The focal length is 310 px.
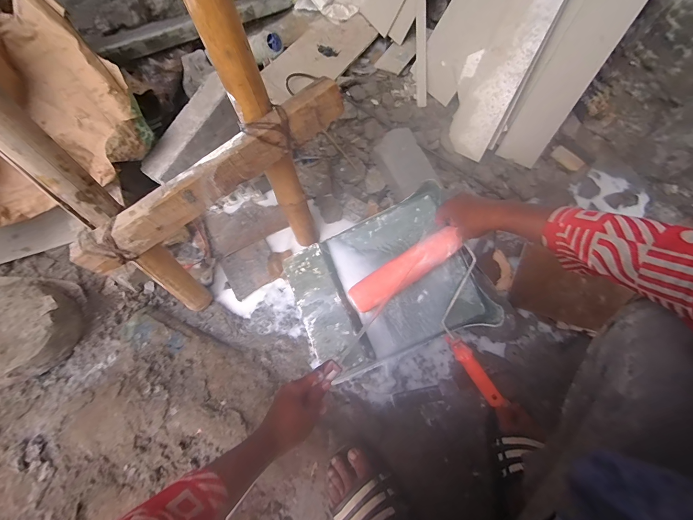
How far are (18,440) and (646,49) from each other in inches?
63.18

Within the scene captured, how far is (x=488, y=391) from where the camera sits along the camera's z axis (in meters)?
0.612

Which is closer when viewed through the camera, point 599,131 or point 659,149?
point 659,149

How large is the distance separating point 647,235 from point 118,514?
0.947 m

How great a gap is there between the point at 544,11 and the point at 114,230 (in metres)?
0.892

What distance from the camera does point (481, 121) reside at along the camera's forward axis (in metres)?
0.749

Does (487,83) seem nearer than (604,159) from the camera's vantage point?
Yes

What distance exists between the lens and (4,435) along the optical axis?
59.9 centimetres

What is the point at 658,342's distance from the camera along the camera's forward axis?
330mm

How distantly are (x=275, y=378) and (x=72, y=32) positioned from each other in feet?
2.657

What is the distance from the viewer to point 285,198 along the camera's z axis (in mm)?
623

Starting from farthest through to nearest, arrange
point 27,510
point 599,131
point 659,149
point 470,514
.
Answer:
point 599,131, point 659,149, point 27,510, point 470,514

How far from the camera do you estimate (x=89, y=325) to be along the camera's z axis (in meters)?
0.686

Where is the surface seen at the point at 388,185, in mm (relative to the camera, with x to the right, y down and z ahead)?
(105, -185, 763)

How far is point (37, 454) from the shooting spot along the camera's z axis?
0.595m

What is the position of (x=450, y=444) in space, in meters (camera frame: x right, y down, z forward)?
(0.202, 0.360, 0.601)

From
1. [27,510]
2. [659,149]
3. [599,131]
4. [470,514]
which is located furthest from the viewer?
[599,131]

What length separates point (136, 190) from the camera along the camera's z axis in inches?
30.97

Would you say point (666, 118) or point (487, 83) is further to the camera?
point (666, 118)

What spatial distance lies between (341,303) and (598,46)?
766 mm

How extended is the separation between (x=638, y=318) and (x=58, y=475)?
0.998 m

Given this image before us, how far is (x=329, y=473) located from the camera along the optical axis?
1.777 feet

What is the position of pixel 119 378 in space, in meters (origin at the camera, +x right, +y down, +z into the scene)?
(-0.464, 0.244, 0.631)
